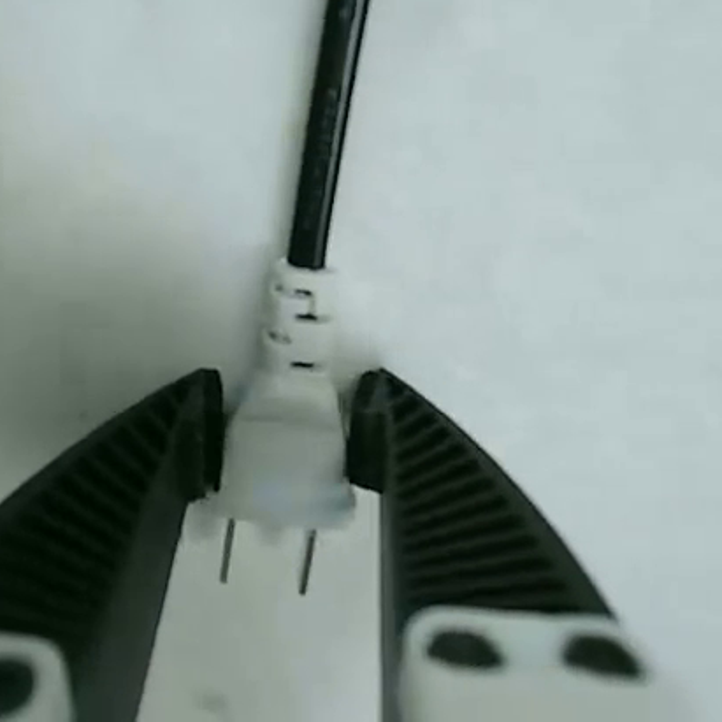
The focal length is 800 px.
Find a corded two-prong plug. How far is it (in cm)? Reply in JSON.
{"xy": [285, 436], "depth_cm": 11.7}
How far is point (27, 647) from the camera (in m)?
0.078
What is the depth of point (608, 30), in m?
0.100
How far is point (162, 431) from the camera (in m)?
0.111
